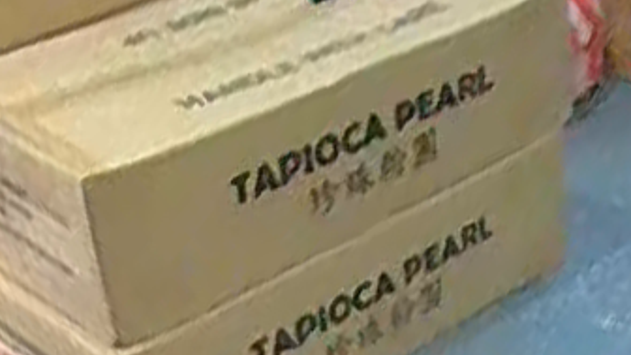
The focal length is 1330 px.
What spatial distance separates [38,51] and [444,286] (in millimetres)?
489

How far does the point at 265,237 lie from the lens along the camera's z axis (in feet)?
4.15

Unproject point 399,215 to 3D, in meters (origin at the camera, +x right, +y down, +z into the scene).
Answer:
(0.087, 0.039, 1.377)

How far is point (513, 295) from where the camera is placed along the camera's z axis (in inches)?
57.76

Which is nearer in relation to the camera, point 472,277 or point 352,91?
point 352,91

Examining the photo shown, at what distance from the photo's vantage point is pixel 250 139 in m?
1.20

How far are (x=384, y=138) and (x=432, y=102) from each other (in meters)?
0.07

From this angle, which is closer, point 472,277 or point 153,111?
point 153,111

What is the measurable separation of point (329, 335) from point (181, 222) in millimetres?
207

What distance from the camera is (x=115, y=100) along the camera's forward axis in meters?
1.29

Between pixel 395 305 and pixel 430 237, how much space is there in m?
0.08

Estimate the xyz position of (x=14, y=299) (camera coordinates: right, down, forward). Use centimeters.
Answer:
(-29.8, 12.1, 132.0)

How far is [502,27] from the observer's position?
50.60 inches

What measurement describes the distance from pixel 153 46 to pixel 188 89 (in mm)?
84

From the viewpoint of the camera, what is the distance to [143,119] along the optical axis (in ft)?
4.16

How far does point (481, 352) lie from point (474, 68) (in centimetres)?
32.4

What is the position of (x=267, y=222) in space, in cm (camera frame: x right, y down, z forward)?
(-4.5, 4.3, 125.7)

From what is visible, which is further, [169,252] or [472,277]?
[472,277]

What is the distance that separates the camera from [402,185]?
53.65 inches

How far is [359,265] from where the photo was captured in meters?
1.35

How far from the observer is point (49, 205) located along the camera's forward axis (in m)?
1.20
